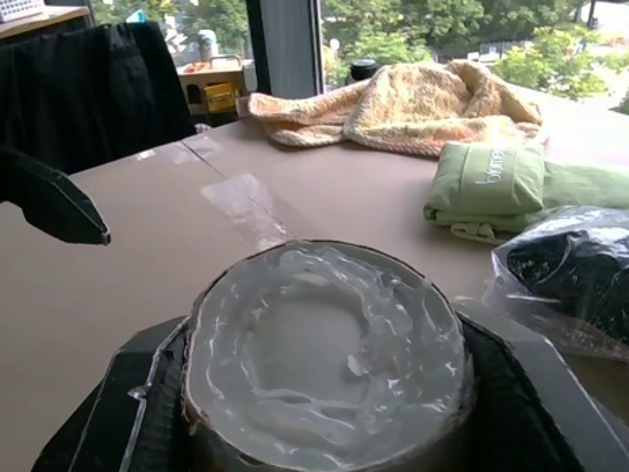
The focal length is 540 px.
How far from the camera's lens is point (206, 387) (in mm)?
78

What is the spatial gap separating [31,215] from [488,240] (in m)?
0.33

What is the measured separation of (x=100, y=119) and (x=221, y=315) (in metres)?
0.97

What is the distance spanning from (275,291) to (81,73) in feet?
3.23

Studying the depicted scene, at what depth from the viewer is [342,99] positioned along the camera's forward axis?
0.73 metres

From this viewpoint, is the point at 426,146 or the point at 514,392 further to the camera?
the point at 426,146

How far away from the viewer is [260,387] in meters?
0.08

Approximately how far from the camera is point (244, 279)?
0.10 m

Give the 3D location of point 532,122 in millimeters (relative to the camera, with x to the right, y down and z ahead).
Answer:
(238, -124, 623)

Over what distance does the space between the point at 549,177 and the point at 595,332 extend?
19.2 cm

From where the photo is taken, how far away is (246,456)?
70 millimetres

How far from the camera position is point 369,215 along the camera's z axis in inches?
19.16

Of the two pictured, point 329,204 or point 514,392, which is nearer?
point 514,392

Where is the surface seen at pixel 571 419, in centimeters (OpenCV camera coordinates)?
(3.0, 2.1, 6.4)

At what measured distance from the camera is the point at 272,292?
0.09m

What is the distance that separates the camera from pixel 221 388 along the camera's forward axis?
0.256 ft

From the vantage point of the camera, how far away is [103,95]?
0.96 meters

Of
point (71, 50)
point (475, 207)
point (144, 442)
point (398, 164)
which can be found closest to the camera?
point (144, 442)

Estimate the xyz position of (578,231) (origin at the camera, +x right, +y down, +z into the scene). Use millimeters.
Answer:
(148, -2, 317)

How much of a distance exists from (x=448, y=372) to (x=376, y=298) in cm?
1.8

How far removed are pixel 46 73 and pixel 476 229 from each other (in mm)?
804

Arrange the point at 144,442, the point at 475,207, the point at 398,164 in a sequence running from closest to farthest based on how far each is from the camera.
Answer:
the point at 144,442, the point at 475,207, the point at 398,164

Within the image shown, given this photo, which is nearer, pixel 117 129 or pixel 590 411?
pixel 590 411
